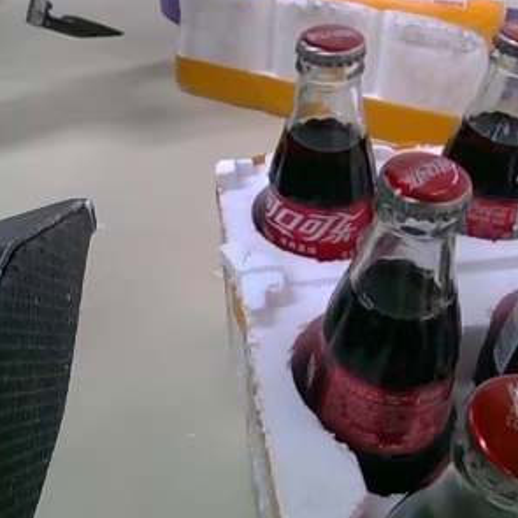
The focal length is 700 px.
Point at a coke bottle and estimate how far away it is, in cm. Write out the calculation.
Position in the image: (313, 211)
Opposite edges: (301, 253), (360, 36)
Apparent span = sqrt((360 - 301)^2 + (253 - 36)^2) = 225 px
True span: about 9.5 cm
Distance = focal length * true span / apparent span = 700 * 9.5 / 225 = 29.6 cm
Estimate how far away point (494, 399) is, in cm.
14.7
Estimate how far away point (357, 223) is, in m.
0.30
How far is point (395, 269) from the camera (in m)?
0.21
